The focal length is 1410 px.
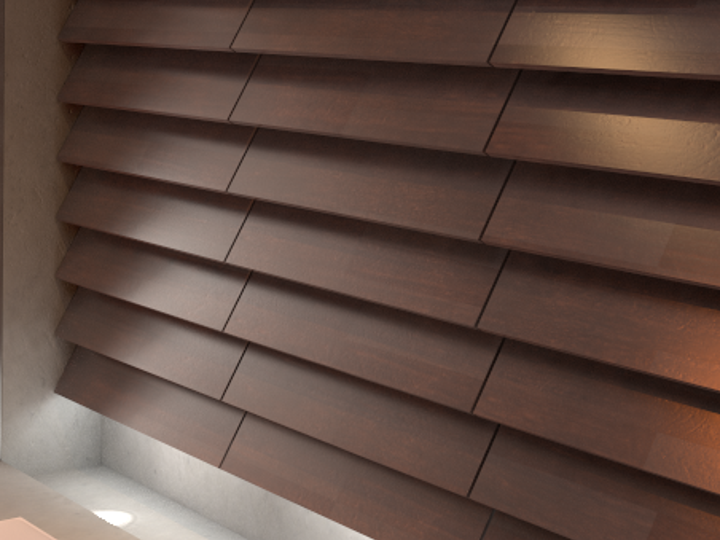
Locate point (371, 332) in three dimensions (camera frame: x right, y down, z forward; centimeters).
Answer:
(3, 15, 341)

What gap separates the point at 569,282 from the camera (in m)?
2.91

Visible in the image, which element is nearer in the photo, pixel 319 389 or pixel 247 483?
pixel 319 389

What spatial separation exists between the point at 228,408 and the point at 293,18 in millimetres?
1123

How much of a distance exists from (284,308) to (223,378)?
33 centimetres

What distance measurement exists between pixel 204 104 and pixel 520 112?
1.18 metres

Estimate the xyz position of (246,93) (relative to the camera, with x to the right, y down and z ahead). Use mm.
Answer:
(-300, -468, 3738)

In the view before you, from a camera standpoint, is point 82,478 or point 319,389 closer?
point 319,389

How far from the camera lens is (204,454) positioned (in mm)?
3961

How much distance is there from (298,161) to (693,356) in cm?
133

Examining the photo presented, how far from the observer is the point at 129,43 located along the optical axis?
4.12 meters

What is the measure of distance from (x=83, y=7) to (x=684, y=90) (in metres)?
2.36

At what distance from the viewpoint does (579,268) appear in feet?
9.55

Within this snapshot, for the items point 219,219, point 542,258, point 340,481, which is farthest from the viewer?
point 219,219

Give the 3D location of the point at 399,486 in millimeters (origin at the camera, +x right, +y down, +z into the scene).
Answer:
(94, 516, 3398)

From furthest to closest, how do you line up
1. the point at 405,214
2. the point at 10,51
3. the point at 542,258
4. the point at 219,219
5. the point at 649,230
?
the point at 10,51, the point at 219,219, the point at 405,214, the point at 542,258, the point at 649,230

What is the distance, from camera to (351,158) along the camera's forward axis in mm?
3456

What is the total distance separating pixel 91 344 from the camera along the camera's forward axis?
4433mm

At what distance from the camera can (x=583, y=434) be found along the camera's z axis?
9.31 ft

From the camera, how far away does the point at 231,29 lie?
3745 millimetres

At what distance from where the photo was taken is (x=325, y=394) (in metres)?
3.58

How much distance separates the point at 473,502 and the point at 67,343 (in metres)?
1.91

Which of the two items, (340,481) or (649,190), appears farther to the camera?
(340,481)
